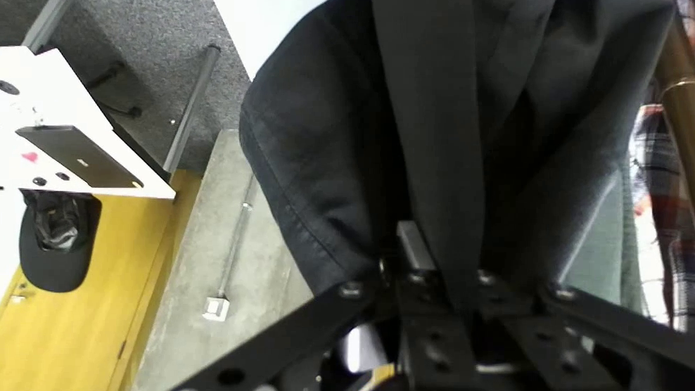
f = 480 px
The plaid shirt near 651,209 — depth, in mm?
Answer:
around 539 millimeters
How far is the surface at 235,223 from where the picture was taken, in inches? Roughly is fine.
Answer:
around 93 inches
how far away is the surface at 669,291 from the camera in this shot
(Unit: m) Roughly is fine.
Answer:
around 0.51 meters
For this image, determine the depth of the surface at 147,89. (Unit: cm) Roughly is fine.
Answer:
around 246 centimeters
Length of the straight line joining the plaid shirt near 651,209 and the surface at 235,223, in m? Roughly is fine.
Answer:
around 2.04 meters
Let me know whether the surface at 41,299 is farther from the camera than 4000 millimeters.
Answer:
no
